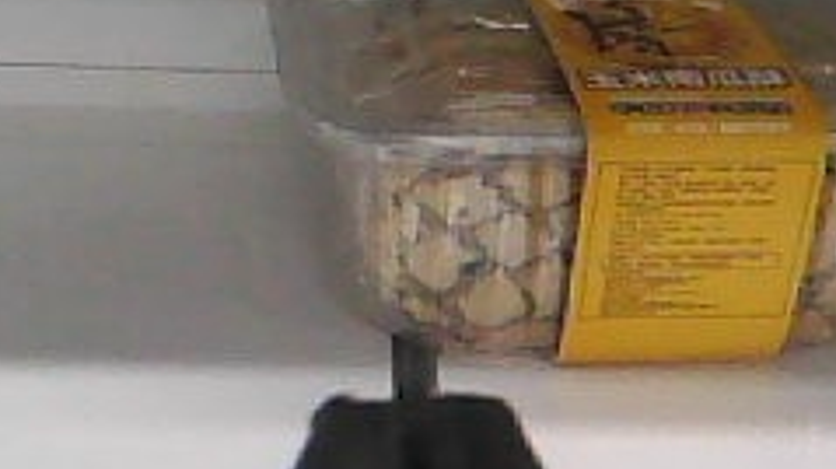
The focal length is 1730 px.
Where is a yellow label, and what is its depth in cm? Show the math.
Position in the image: (704, 127)
Edge pixels: (589, 171), (826, 144)
Size in the image = √((826 − 589)² + (171 − 144)²) = 239 px
Physical size ≈ 6.9 cm
Depth = focal length × physical size ÷ size in the image = 1730 × 6.9 ÷ 239 = 49.9 cm
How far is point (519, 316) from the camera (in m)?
0.535
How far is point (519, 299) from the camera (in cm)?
53.1
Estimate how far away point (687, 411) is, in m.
0.526
